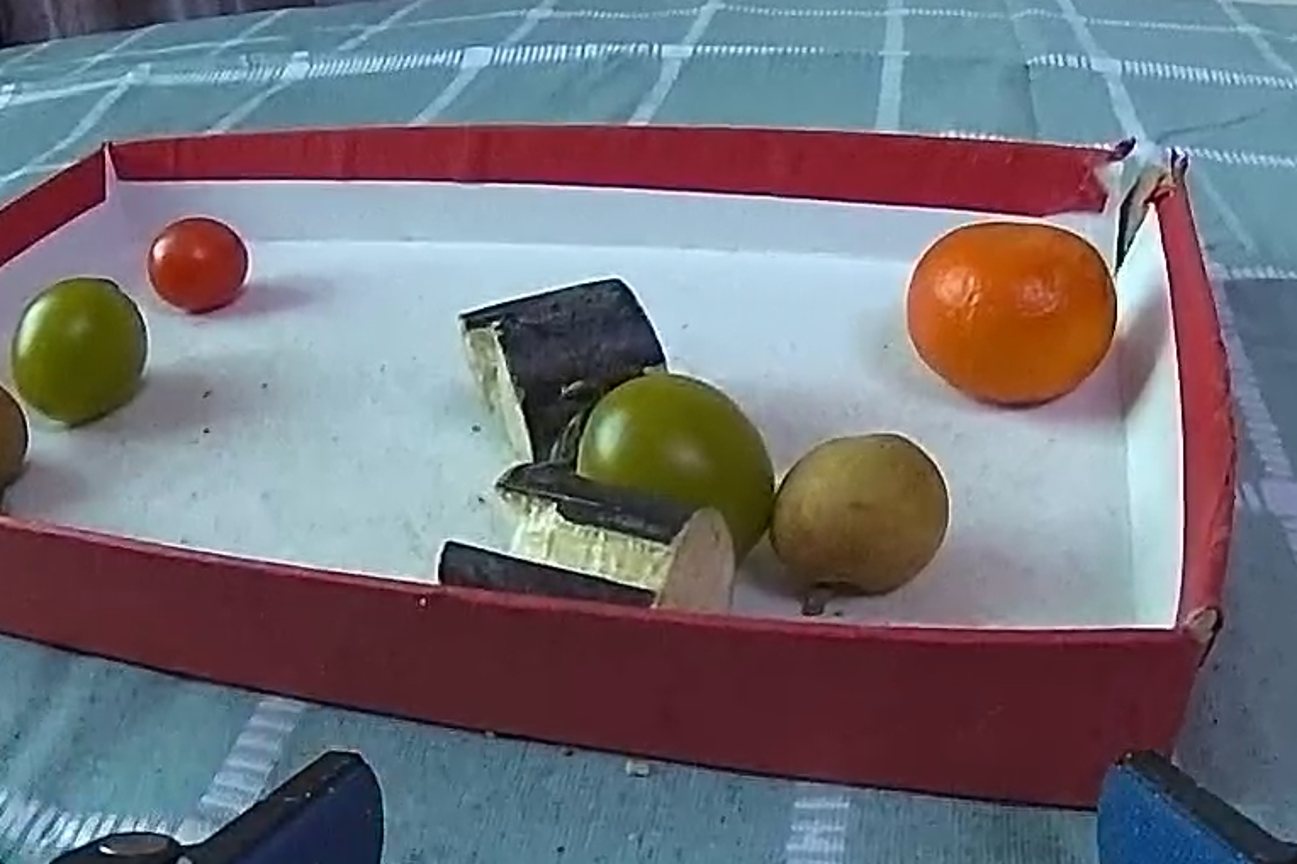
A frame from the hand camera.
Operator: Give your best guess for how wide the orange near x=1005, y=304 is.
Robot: 0.045 m
